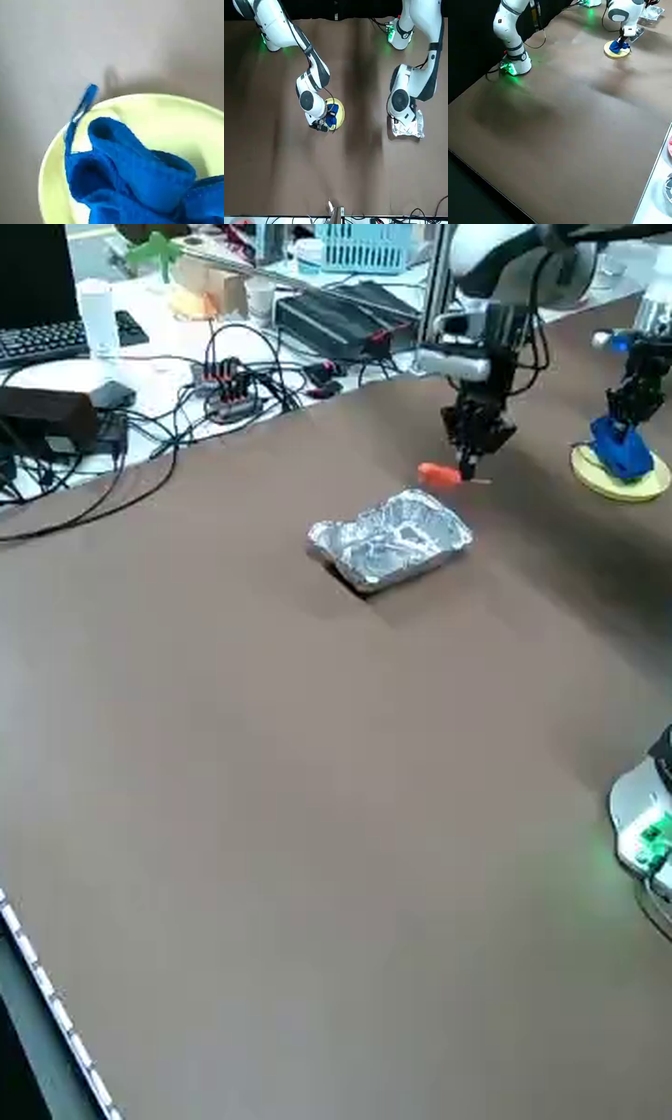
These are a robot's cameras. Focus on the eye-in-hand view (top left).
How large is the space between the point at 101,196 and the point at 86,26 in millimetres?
119

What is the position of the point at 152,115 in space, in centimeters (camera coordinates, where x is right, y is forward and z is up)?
(2.7, 19.1, -0.3)

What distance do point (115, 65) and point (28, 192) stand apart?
0.462 feet

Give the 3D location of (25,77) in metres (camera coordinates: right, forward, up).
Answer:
(-0.062, 0.223, 0.025)

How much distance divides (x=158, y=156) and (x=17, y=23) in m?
0.140

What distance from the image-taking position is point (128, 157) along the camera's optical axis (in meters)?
0.118

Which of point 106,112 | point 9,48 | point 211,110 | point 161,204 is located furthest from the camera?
point 9,48

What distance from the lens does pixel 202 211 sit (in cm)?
12.9

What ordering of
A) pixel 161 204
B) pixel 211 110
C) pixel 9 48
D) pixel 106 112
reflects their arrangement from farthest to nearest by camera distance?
pixel 9 48
pixel 106 112
pixel 211 110
pixel 161 204

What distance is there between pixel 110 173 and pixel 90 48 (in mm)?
104

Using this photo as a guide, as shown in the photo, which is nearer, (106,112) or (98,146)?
(98,146)

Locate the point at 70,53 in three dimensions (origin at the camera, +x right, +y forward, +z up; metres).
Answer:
(-0.027, 0.205, 0.039)

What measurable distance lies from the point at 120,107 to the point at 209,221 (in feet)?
0.304

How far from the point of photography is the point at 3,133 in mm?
247

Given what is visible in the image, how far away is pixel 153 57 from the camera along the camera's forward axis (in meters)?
0.185

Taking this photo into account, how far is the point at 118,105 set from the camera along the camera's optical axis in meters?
0.192

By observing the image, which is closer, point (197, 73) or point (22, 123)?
point (197, 73)

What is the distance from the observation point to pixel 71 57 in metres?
0.205

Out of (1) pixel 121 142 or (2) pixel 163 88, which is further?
(2) pixel 163 88

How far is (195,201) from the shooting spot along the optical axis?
0.426ft

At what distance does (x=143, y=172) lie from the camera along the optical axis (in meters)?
0.115

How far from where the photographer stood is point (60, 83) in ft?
0.704

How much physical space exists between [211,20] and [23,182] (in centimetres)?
20.0
